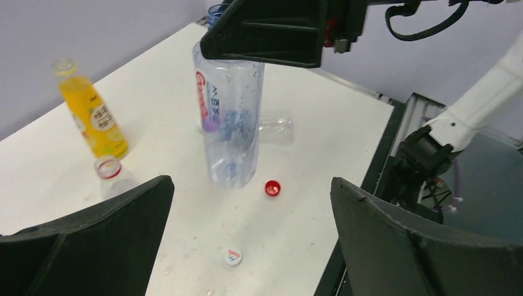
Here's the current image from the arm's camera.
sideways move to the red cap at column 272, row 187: 1.1in to the right
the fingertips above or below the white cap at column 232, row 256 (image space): above
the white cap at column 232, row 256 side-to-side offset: 1.7in to the left
